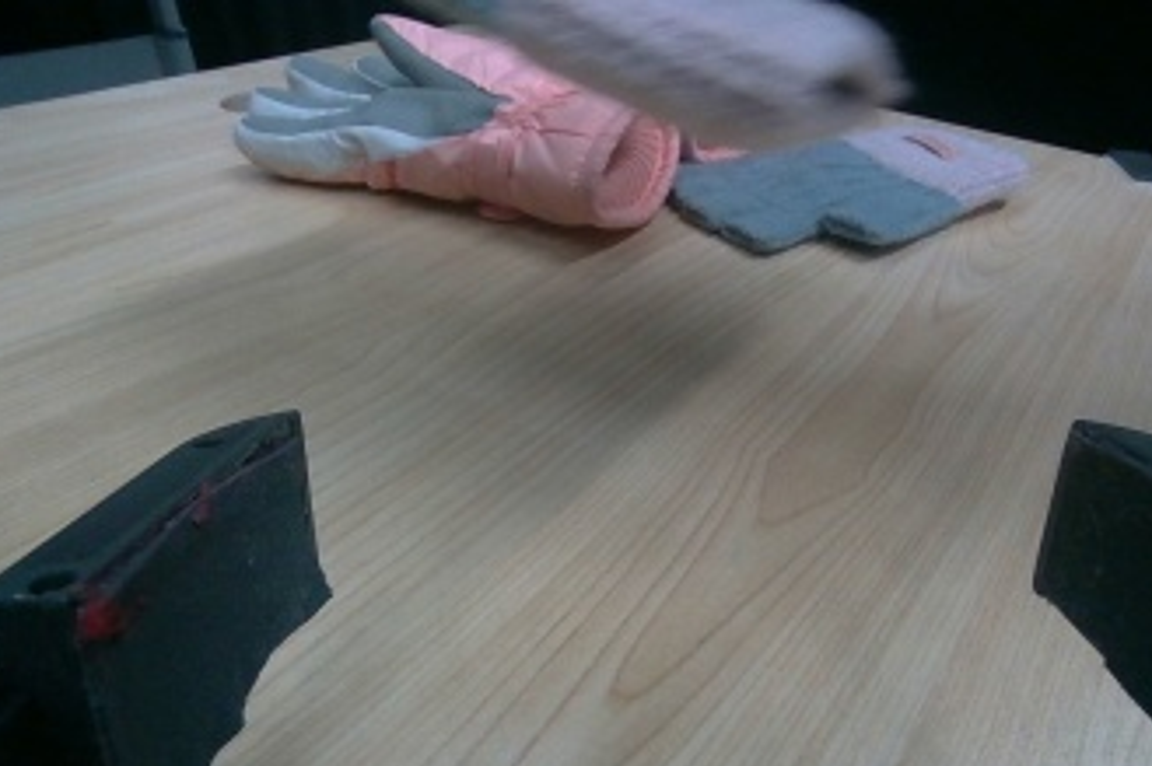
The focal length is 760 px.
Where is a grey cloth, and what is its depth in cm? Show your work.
Location: (779, 201)
Endpoints: (674, 205), (936, 189)
Apparent size = √((936 − 674)² + (205 − 189)²) = 262 px
True size ≈ 11.4 cm
Distance from the camera = focal length × true size ÷ apparent size = 760 × 11.4 ÷ 262 = 33.1 cm
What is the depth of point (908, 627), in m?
0.155
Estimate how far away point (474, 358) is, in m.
0.230
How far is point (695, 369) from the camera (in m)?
0.229
